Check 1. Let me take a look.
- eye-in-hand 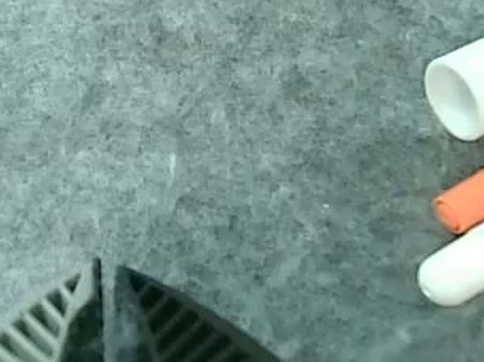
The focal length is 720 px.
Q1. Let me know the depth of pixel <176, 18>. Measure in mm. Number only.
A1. 172

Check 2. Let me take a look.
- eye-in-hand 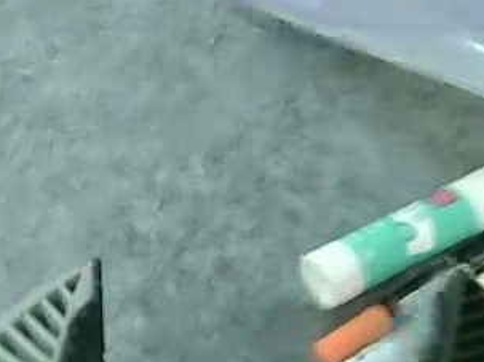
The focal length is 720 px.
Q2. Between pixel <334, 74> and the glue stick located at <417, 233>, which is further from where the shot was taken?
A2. pixel <334, 74>

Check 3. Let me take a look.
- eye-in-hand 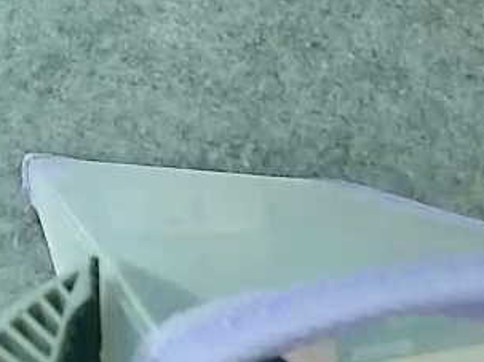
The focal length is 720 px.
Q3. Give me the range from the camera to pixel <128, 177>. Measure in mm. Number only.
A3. 276

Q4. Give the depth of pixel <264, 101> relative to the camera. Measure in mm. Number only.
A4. 314

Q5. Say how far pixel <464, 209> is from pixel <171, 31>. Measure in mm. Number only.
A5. 152

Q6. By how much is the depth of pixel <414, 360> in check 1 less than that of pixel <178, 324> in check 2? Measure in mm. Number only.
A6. 82

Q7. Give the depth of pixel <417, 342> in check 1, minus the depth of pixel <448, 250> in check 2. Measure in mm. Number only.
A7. -100

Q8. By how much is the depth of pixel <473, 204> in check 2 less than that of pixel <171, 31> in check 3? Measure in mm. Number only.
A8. 48

